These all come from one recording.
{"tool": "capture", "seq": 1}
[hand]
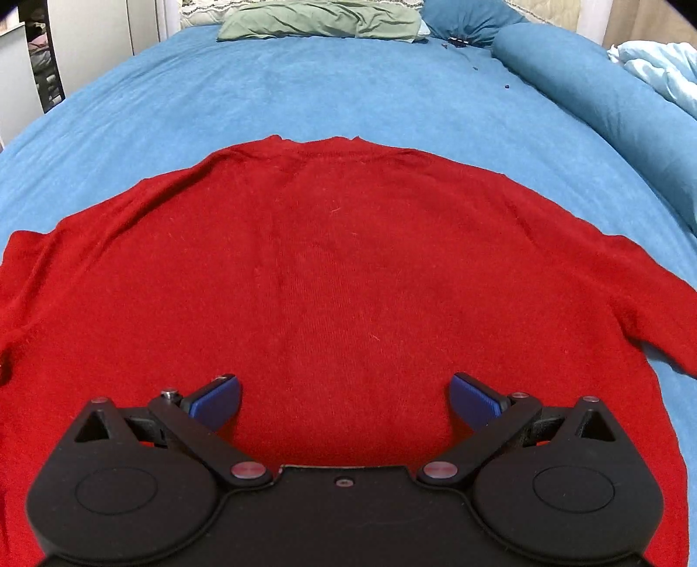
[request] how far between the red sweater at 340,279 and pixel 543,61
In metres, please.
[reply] 0.805 m
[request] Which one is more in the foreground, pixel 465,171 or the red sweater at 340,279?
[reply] the red sweater at 340,279
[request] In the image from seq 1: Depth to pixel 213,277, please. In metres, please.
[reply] 0.171 m
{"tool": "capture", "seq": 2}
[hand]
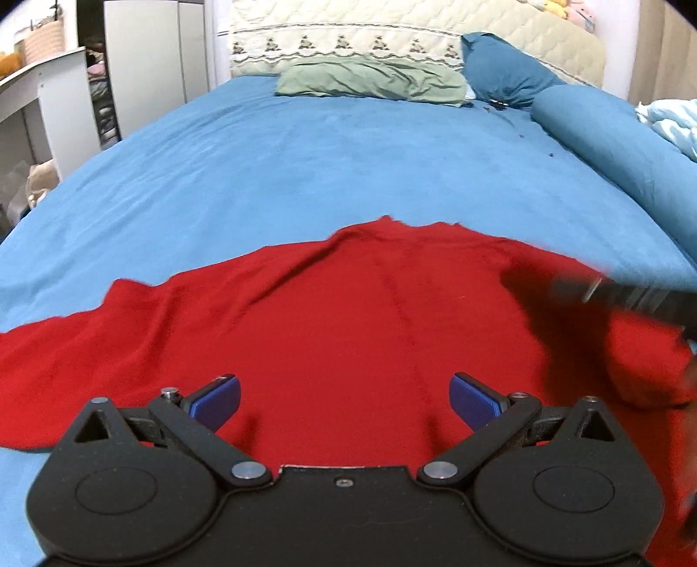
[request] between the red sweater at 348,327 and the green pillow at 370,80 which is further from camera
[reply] the green pillow
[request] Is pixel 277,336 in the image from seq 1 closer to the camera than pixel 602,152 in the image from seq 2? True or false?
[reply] true
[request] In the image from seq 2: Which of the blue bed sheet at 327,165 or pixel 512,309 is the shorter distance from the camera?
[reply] pixel 512,309
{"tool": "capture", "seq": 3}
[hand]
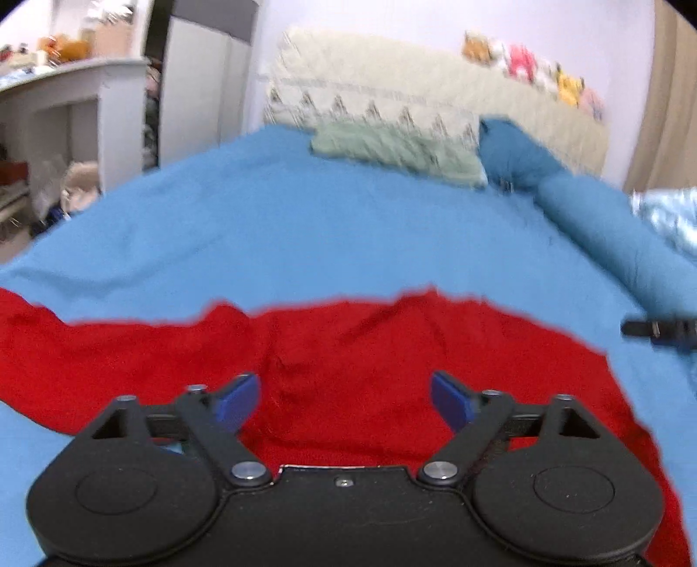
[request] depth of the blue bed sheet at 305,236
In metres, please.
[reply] 0.466 m
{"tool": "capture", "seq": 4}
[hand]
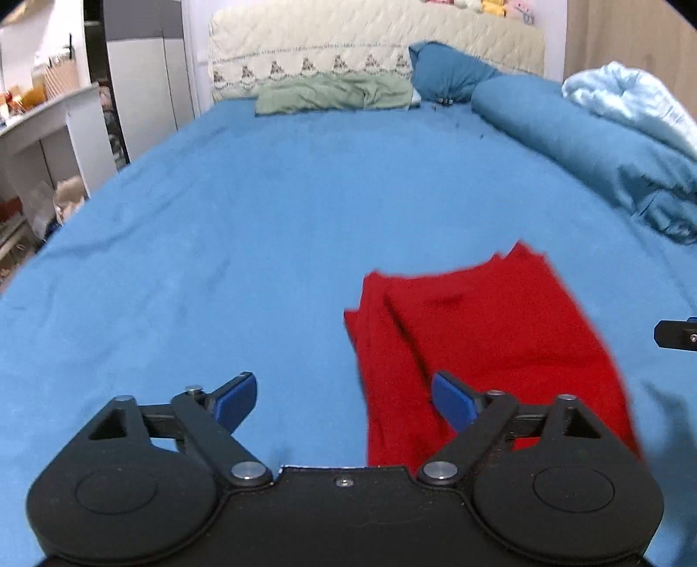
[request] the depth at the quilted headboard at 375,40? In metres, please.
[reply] 1.200 m
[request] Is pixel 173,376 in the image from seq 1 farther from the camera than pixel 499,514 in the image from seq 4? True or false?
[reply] true
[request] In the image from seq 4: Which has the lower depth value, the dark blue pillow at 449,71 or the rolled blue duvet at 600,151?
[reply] the rolled blue duvet
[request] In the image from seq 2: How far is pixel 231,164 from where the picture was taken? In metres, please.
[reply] 0.423 m
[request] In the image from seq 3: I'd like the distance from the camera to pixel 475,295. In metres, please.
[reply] 0.417 m
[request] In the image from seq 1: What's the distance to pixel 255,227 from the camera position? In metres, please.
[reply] 0.196 m
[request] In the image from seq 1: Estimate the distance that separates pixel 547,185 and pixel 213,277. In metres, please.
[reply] 0.318 m
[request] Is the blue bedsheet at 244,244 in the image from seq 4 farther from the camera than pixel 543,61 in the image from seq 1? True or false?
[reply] false
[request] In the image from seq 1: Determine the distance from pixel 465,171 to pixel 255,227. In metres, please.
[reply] 0.183 m
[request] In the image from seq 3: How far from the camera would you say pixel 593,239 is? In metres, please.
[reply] 0.691 m
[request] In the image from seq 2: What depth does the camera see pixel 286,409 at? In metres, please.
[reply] 0.173 m
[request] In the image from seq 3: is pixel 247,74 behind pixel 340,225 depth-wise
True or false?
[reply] true
